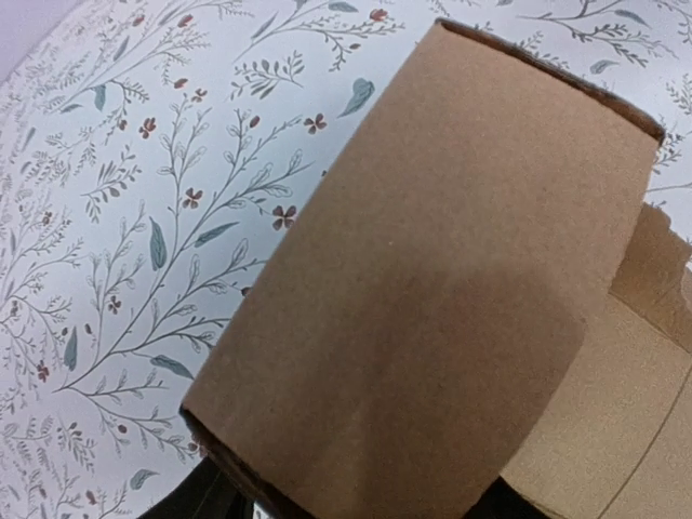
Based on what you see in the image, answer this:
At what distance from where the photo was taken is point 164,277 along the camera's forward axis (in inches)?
7.77

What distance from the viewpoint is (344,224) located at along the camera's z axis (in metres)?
0.068

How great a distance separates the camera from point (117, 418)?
0.189m

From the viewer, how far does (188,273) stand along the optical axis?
194mm

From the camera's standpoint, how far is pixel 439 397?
0.190ft

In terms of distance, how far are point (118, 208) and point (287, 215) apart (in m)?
0.130

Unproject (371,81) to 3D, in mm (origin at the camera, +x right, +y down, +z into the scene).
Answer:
(16, -96, 190)

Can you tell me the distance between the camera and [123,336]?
0.198 metres

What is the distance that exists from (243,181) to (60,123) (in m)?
0.243

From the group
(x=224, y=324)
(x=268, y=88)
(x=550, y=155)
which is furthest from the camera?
(x=268, y=88)

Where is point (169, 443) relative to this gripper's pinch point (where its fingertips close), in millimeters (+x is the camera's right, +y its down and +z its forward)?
(-100, 57, 85)

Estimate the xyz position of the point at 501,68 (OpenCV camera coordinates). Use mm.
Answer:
(34, -40, 68)

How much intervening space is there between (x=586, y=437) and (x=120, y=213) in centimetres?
29.6

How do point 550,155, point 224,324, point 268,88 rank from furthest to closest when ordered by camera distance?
point 268,88 > point 224,324 > point 550,155

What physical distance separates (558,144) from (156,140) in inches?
9.42

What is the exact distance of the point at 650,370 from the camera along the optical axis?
124 millimetres

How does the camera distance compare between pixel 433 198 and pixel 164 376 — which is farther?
pixel 164 376

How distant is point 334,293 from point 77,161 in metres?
0.293

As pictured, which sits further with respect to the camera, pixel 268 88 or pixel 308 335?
pixel 268 88

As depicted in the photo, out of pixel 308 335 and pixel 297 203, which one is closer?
pixel 308 335

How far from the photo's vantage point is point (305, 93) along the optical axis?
19.8cm

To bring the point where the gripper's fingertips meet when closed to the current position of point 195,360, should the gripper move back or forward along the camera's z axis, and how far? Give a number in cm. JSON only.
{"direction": "forward", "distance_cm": 9.0}

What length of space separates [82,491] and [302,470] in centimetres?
26.3

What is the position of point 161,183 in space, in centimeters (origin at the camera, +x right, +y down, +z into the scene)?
(-11.5, -4.5, 21.2)

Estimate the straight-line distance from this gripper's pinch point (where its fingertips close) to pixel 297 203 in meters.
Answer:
0.123

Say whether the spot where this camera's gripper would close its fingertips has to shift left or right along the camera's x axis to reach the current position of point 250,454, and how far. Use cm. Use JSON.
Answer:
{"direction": "left", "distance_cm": 1.8}

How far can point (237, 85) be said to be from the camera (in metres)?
0.212
